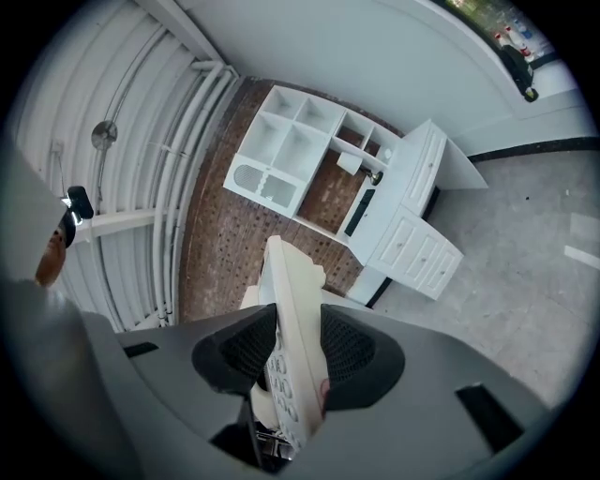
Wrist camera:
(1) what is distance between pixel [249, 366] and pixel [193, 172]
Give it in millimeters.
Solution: 1914 millimeters
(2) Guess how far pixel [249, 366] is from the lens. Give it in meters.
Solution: 0.064 meters
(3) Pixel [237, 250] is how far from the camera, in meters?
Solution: 1.581 meters
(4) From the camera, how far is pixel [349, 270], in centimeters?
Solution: 150.2 centimeters
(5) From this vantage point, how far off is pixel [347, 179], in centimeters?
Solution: 128.9 centimeters
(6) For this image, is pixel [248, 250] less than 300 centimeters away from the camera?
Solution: yes
